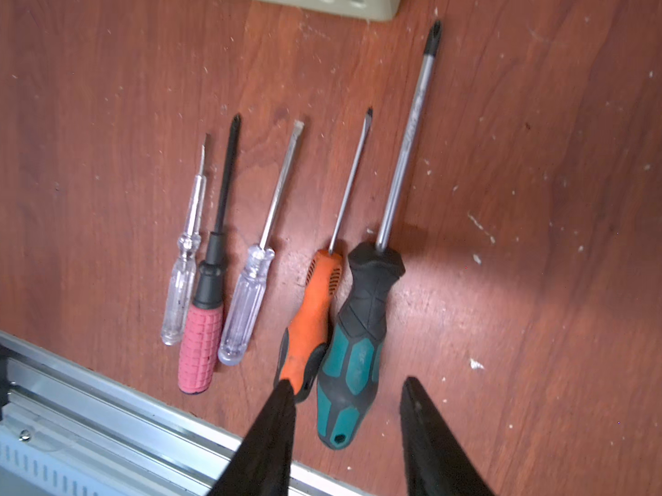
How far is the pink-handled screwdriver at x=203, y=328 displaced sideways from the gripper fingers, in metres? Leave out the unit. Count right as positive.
-0.092

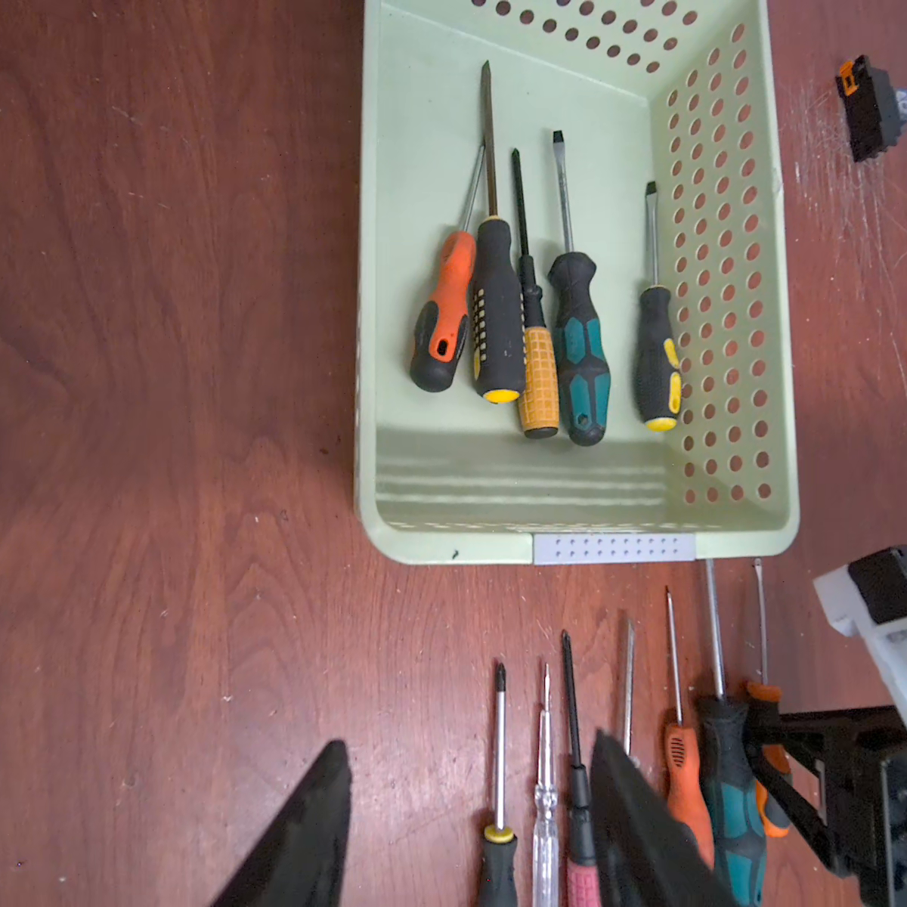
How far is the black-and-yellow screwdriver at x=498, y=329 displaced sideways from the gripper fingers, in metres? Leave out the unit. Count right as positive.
0.011

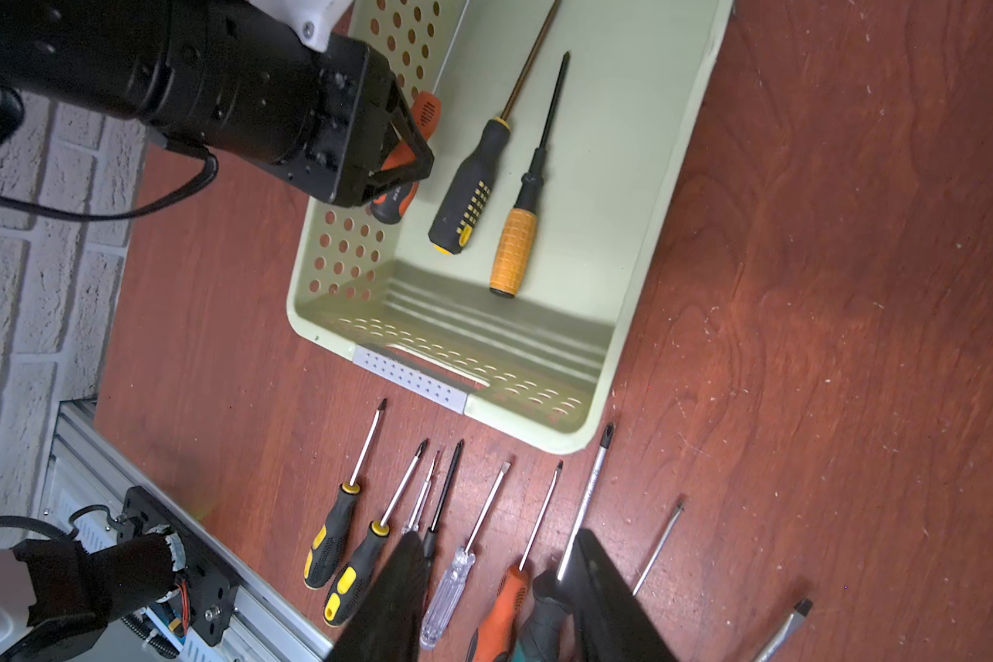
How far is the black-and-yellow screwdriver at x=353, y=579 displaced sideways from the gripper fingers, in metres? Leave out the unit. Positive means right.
-0.122

